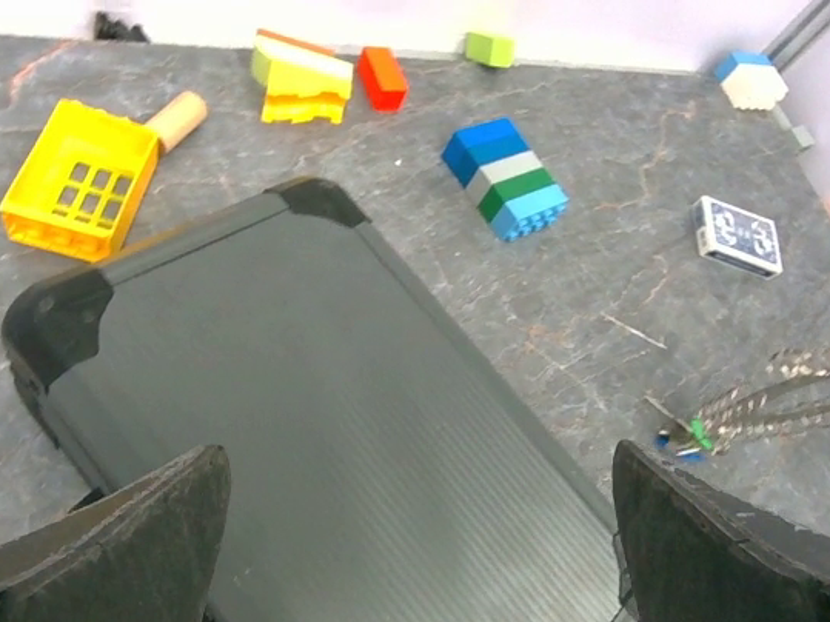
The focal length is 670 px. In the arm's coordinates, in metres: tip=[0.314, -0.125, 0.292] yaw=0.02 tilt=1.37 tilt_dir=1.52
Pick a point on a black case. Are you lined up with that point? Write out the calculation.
Black case: pixel (413, 607)
Where the gripper would land, going straight down: (290, 584)
Gap right in the image ≈ 0.059 m
Gap up in the image ≈ -0.007 m
Image right, in the arm's axes = (cos(yaw), sin(yaw)) = (cos(0.02), sin(0.02)) = (1.000, 0.020)
Image up, in the arm's axes = (-sin(yaw), cos(yaw)) = (-0.020, 1.000)
Move = gap right × image right + gap up × image up = 0.059 × (1.000, 0.020) + (-0.007) × (-0.020, 1.000) = (0.059, -0.006) m
New position = tip + move = (0.314, -0.125) + (0.059, -0.006) = (0.373, -0.131) m
Distance to move = √(0.059² + (-0.006)²) = 0.059 m
Lined up (within 0.02 m)? 0.059 ≥ 0.02, so no
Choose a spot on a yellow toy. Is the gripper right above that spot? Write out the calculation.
Yellow toy: pixel (68, 207)
Where the gripper would land, going straight down: (290, 584)
Gap right in the image ≈ -0.150 m
Gap up in the image ≈ 0.241 m
Image right, in the arm's axes = (cos(yaw), sin(yaw)) = (cos(0.02), sin(0.02)) = (1.000, 0.020)
Image up, in the arm's axes = (-sin(yaw), cos(yaw)) = (-0.020, 1.000)
Move = gap right × image right + gap up × image up = -0.150 × (1.000, 0.020) + 0.241 × (-0.020, 1.000) = (-0.155, 0.238) m
New position = tip + move = (0.314, -0.125) + (-0.155, 0.238) = (0.159, 0.113) m
Distance to move = √((-0.155)² + 0.238²) = 0.284 m
Lined up (within 0.02 m)? 0.284 ≥ 0.02, so no
